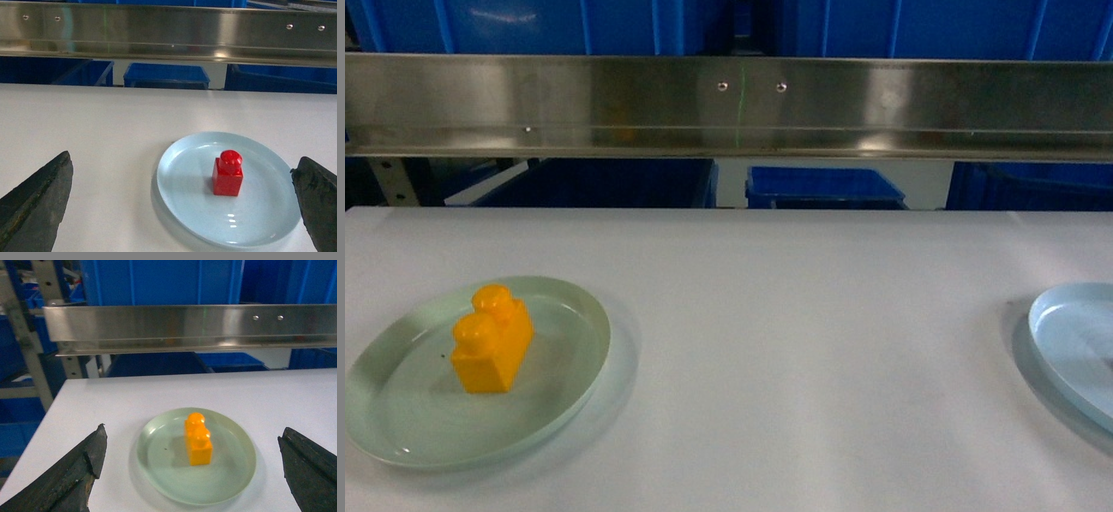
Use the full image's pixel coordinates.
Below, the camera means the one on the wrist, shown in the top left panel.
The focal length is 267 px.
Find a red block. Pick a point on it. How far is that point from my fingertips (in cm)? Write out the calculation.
Where the fingertips would meet: pixel (182, 161), depth ≈ 10.1 cm
Red block: pixel (227, 173), depth ≈ 32.1 cm
Forward = object depth - fingertip depth = 32.1 - 10.1 = 22.0 cm
Right of the fingertips ≈ 7.5 cm
Down from the fingertips ≈ 6.4 cm
Total distance = sqrt(forward^2 + right^2 + down^2) = sqrt(22.0^2 + 7.5^2 + 6.4^2) = 24.1 cm
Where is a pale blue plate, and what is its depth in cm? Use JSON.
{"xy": [208, 215], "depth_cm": 31.1}
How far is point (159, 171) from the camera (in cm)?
36.1
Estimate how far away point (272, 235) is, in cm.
28.9
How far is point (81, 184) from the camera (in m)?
0.351
